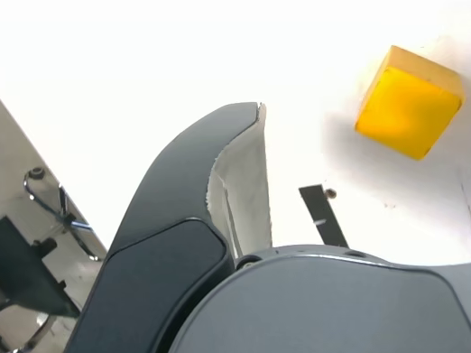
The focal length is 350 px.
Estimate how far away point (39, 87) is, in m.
0.331
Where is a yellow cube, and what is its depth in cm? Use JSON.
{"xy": [414, 97], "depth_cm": 17.3}
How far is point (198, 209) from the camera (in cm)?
7.6
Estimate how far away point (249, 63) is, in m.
0.241
